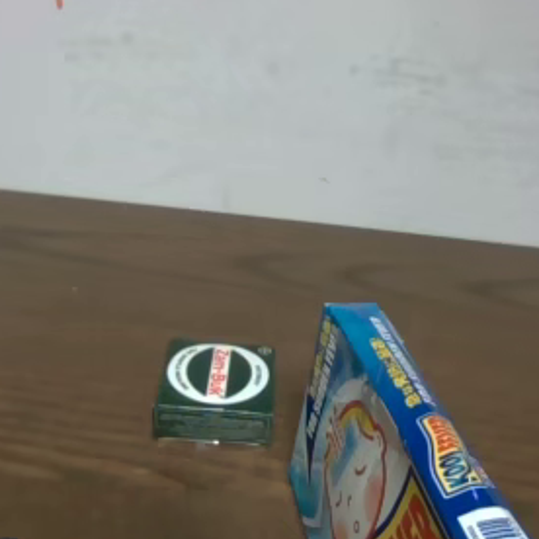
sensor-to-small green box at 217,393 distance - 337 millimetres
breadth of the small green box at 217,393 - 59 millimetres
